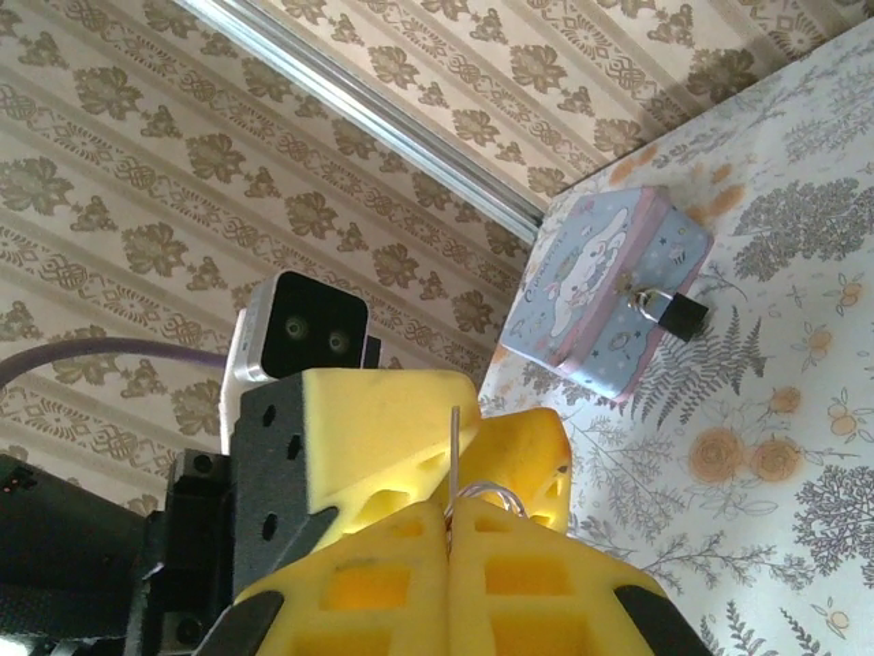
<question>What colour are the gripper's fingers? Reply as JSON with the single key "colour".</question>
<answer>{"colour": "yellow"}</answer>
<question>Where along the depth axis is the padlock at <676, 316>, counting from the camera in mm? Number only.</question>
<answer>426</answer>
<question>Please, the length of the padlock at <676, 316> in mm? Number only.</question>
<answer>60</answer>
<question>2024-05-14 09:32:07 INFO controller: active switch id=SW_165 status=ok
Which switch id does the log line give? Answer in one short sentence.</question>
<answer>The switch id is SW_165.</answer>
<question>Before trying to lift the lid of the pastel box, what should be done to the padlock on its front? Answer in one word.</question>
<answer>Unlock</answer>
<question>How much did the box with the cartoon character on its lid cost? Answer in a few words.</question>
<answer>Can't tell from the photo.</answer>
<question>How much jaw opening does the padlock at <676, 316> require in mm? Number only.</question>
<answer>30</answer>
